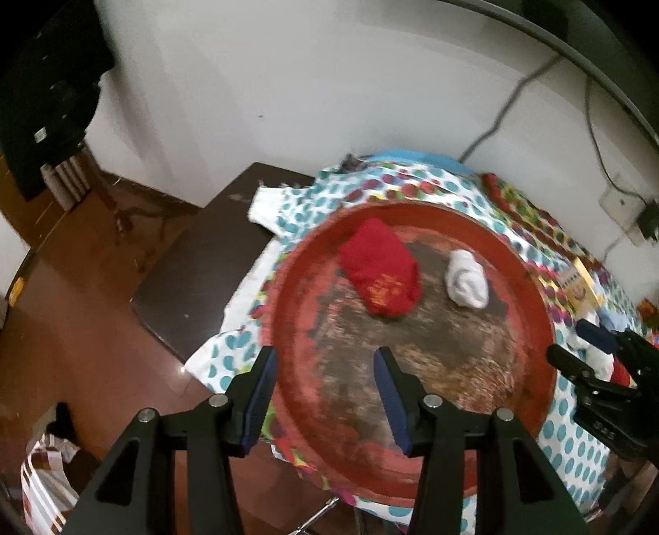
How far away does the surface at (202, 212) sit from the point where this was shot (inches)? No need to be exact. 21 in
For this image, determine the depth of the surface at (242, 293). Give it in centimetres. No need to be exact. 42 cm
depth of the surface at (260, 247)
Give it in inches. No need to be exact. 19 in
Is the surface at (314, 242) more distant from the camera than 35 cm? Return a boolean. False
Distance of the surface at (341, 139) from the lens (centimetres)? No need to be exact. 46 cm
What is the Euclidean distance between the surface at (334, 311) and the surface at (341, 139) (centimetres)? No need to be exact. 39 cm
